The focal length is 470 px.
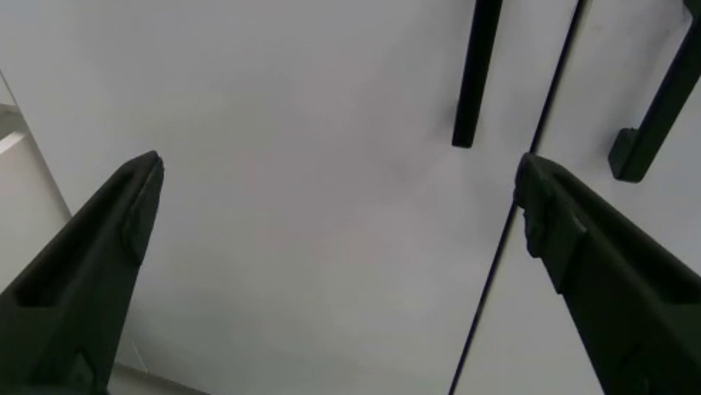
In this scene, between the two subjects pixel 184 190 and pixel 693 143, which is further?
pixel 184 190

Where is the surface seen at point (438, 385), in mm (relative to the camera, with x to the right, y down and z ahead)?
(79, 174, 442)

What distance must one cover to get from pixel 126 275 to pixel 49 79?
0.31 meters

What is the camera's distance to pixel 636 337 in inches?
3.21

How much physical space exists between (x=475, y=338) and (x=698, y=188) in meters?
0.19

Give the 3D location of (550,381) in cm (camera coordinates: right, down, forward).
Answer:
(15.8, 14.7, 38.8)

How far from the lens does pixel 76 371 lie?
0.07m

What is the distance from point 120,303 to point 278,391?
509 millimetres

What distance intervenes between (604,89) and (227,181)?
24.5cm

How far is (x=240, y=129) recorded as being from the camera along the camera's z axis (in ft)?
1.00

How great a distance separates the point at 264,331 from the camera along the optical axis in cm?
47.0

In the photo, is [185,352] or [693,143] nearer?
[693,143]

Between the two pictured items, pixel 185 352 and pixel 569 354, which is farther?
pixel 185 352

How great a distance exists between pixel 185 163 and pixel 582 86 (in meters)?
0.26

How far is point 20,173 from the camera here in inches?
15.60

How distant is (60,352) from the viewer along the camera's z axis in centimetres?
6.6

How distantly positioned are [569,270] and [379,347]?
13.68 inches

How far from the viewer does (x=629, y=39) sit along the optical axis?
21.7 cm

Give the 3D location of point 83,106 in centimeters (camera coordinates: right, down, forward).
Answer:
(-20.2, -6.9, 32.9)

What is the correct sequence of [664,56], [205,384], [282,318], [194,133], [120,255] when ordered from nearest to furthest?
1. [120,255]
2. [664,56]
3. [194,133]
4. [282,318]
5. [205,384]

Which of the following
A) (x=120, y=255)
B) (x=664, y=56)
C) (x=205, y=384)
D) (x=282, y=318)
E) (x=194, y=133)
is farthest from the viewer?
(x=205, y=384)

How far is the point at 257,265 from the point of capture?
0.40 m

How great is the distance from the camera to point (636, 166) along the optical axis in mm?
237
